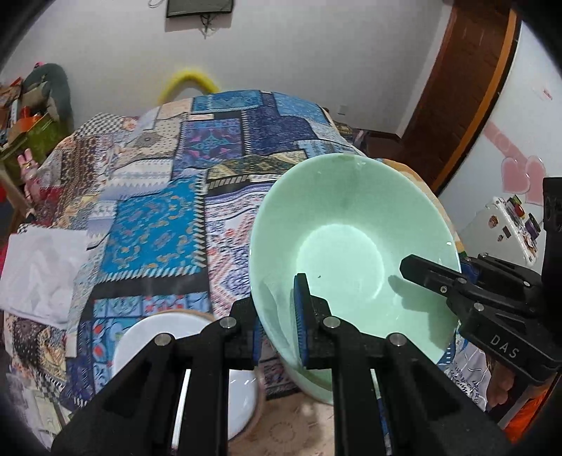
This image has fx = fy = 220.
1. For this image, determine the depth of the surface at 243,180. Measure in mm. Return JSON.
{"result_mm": 382}
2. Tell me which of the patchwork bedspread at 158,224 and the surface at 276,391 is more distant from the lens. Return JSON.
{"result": "patchwork bedspread at 158,224"}
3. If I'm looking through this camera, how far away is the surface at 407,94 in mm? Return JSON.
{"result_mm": 1642}
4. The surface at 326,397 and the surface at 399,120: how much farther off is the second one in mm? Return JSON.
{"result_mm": 1759}
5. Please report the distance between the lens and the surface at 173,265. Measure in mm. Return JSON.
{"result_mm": 274}
